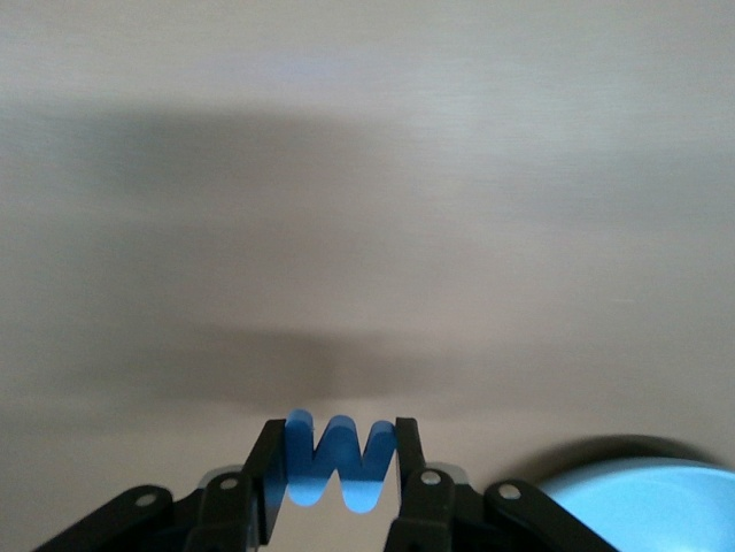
Q: Distance of the blue plate at 650,506 from the lens? Answer in a sentence.
A: Seen from the camera, the blue plate at 650,506 lies at a depth of 22.9 centimeters.
Q: Distance of the spot at pixel 435,275 from the lens? Answer in a sentence.
A: Seen from the camera, the spot at pixel 435,275 lies at a depth of 19.4 centimeters.
Q: Distance of the spot at pixel 338,327 from the lens? Answer in a sentence.
A: Seen from the camera, the spot at pixel 338,327 lies at a depth of 19.8 centimeters.
